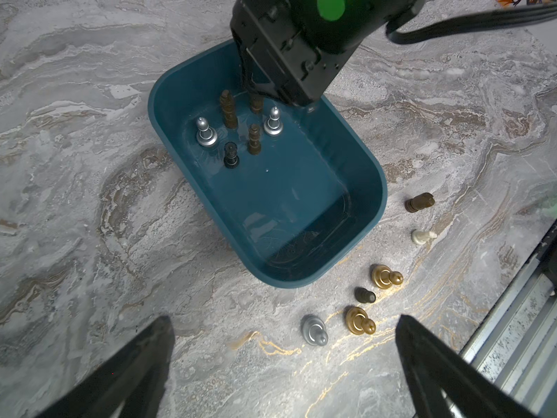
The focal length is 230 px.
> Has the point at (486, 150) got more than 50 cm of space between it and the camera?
no
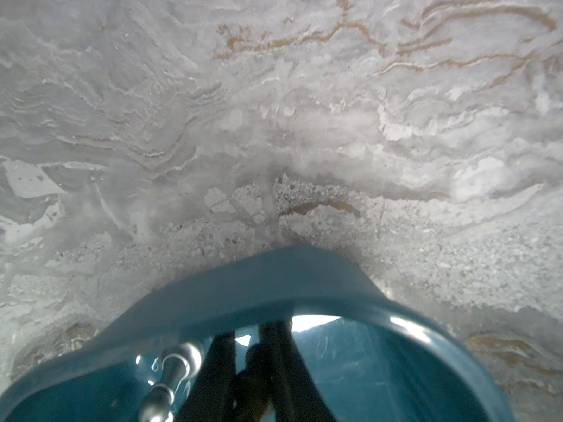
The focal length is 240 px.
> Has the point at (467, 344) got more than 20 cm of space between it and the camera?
no
